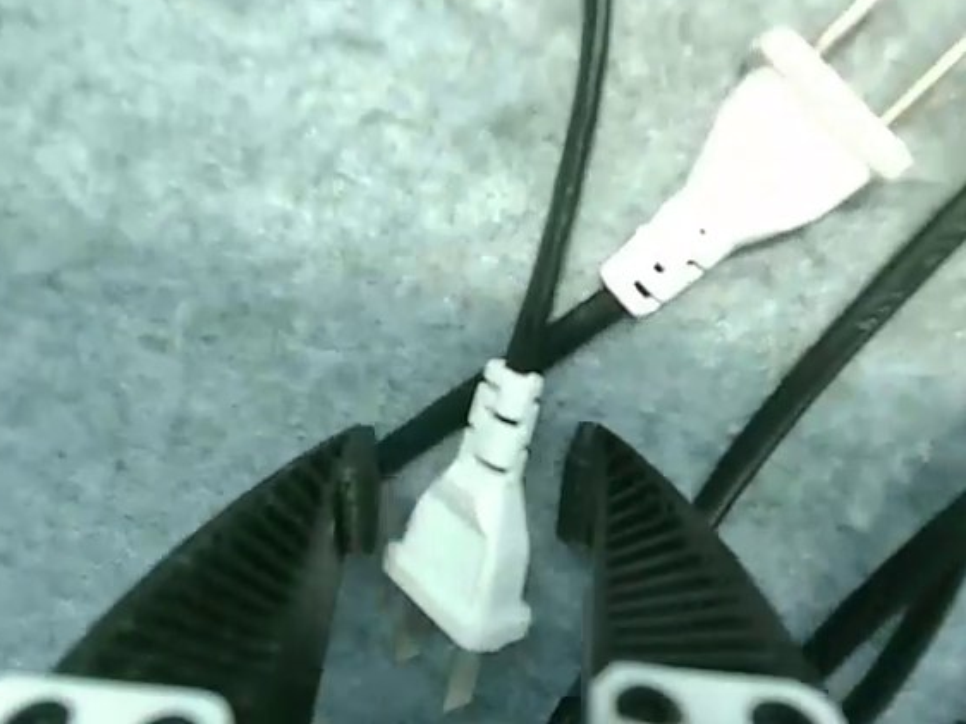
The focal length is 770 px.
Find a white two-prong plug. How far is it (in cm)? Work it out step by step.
Position in the image: (459, 559)
Opposite edges: (406, 530), (528, 536)
Size in pixels = √((528 - 406)² + (536 - 530)²) = 122 px
True size ≈ 1.8 cm
Distance = focal length × true size / size in pixels = 770 × 1.8 / 122 = 11.4 cm
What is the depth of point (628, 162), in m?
0.11
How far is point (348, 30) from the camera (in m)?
0.11
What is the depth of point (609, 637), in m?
0.08
